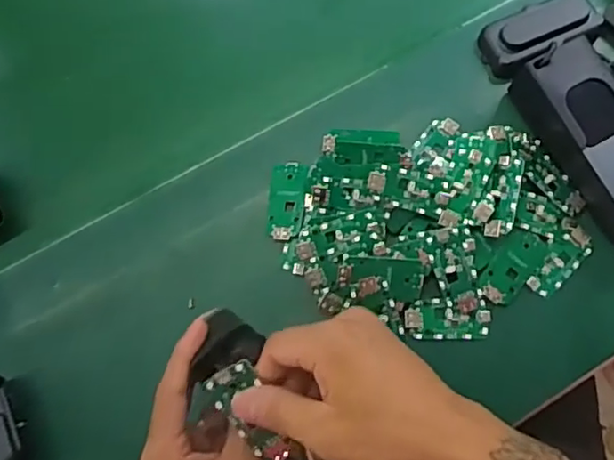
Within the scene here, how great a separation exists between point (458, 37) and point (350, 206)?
19.7cm

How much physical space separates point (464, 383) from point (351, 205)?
157 millimetres

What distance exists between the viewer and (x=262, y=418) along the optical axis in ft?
1.117

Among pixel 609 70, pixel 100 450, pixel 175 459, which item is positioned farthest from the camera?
pixel 100 450

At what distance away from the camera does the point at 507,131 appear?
0.482 meters

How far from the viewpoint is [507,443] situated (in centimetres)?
32.7

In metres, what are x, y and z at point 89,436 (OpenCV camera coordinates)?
(-0.165, 0.156, 0.498)

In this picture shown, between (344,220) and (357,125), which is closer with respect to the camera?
(344,220)

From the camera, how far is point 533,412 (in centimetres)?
44.0

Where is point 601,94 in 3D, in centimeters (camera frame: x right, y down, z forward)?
(22.8, -10.4, 43.1)

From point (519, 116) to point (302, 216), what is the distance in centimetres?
20.3

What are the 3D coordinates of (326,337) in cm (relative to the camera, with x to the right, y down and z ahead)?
(1.1, 5.6, 32.4)

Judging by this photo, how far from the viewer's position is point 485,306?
1.501 ft

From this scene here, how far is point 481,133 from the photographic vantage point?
478 millimetres

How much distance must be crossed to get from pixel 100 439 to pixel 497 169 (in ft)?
1.235

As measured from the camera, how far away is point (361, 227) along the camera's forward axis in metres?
0.458

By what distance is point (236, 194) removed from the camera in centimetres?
51.0

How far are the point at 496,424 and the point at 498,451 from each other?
16 millimetres

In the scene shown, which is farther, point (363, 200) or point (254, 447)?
point (363, 200)

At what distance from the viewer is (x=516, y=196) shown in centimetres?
44.9

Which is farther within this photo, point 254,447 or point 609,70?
point 609,70

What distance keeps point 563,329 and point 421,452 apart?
0.668ft

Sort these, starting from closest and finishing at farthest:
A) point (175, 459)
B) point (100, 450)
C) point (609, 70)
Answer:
point (175, 459)
point (609, 70)
point (100, 450)
